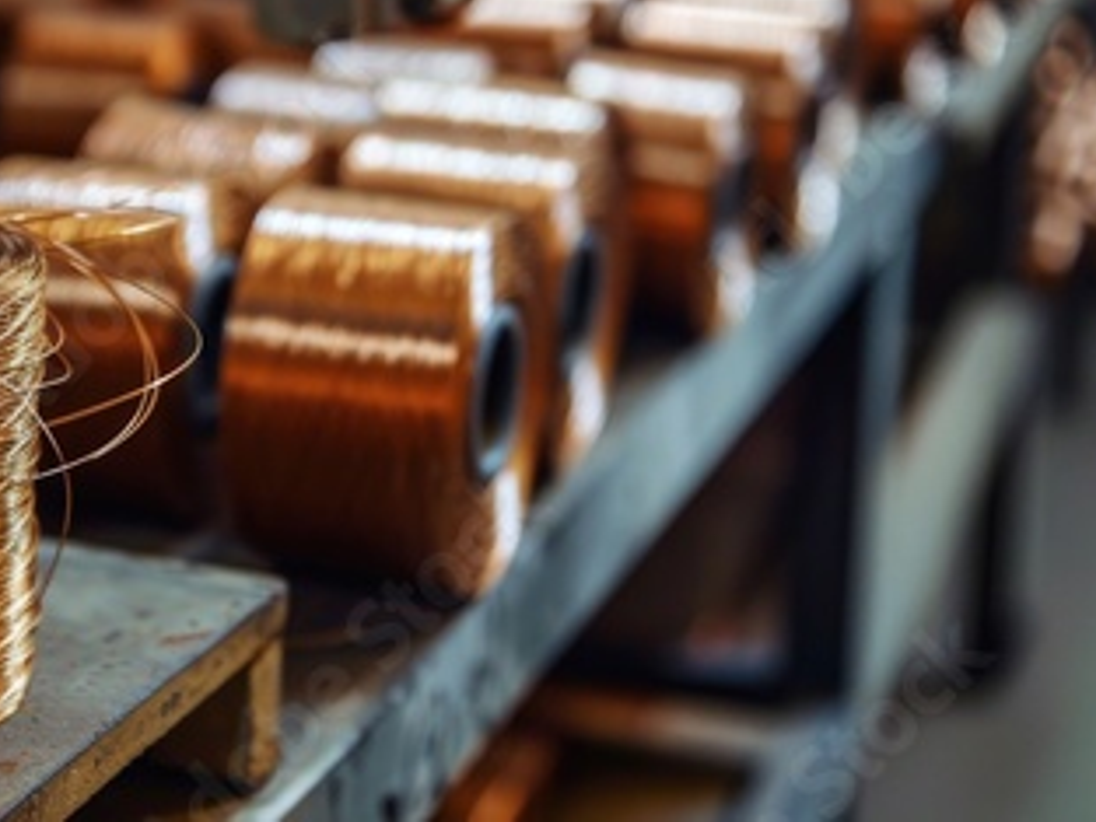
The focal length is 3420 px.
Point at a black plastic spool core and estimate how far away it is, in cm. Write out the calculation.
Location: (495, 393)
Endpoints: (481, 484), (509, 306)
Span in the image = √((509 - 481)² + (484 - 306)²) = 180 px
Real span ≈ 6.0 cm
Distance = focal length × real span / span in the image = 3420 × 6.0 / 180 = 114.0 cm
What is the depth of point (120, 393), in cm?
112.1
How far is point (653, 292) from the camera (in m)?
1.376
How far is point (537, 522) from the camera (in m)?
1.176
